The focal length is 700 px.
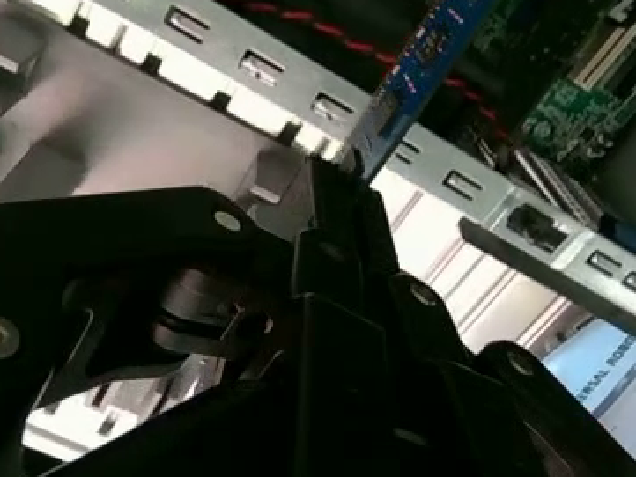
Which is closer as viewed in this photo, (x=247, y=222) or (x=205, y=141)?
(x=247, y=222)

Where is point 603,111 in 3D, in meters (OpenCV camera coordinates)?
(0.144, -0.064, 0.361)

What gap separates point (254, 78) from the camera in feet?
0.610

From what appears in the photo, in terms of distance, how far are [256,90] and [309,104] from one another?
15 mm

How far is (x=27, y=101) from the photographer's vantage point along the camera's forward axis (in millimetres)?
354

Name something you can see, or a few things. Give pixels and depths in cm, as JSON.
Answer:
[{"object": "ram", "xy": [450, 7], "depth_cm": 14.9}]

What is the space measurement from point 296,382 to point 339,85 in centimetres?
11.8

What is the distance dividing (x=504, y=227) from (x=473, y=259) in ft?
0.683

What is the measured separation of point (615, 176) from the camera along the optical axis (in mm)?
356

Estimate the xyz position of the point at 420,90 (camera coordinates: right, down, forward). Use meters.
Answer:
(0.022, -0.032, 0.153)

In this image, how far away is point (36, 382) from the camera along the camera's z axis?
7.2cm

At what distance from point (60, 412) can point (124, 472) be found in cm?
44.0

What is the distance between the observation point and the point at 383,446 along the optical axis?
8.0cm

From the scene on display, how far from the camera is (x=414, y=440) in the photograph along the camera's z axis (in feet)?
0.318

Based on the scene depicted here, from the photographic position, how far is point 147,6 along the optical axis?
17.7 centimetres

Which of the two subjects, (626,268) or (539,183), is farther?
(539,183)

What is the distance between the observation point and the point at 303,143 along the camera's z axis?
14.80 inches

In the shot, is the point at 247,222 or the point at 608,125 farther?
the point at 608,125
